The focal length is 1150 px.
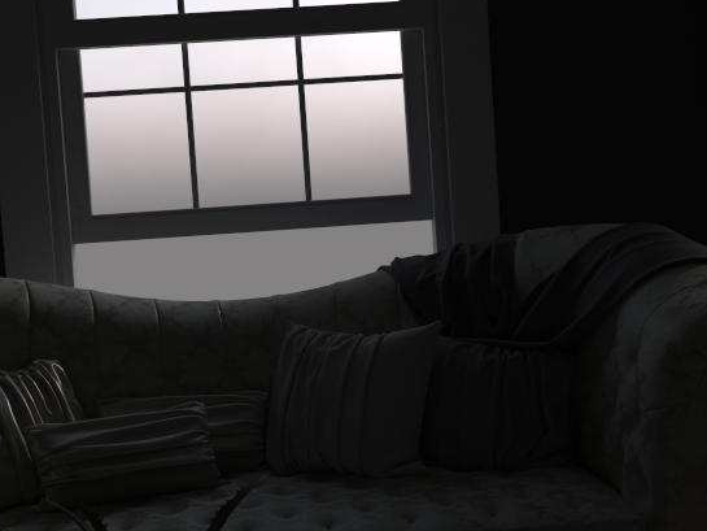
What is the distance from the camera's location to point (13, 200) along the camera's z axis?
13.8 ft

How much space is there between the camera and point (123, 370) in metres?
3.67

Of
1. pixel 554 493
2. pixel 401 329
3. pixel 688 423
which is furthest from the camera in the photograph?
pixel 401 329

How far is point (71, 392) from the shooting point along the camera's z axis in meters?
3.55

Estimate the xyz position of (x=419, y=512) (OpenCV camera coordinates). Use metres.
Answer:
(0.17, 0.63, 2.95)

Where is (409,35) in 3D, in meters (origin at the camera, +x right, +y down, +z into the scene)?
(0.21, -0.87, 4.37)

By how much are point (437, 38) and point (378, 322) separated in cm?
122

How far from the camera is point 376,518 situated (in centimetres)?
290

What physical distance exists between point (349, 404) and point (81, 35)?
1809 millimetres

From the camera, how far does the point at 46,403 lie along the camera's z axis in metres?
3.44

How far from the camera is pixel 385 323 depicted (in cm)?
375

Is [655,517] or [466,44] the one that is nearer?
[655,517]

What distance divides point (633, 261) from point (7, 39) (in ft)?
7.82

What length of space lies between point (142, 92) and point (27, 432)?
156 centimetres

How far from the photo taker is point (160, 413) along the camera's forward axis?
11.1 feet

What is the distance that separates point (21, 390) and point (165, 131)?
131 cm

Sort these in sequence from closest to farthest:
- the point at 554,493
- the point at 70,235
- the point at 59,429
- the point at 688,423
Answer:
1. the point at 688,423
2. the point at 554,493
3. the point at 59,429
4. the point at 70,235

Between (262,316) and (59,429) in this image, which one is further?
(262,316)

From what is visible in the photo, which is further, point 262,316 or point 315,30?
point 315,30

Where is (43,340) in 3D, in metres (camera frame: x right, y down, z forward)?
(-0.99, 0.24, 3.66)

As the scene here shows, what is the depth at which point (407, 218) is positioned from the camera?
14.4ft

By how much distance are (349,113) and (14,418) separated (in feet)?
5.81

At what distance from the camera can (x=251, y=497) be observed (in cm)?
319
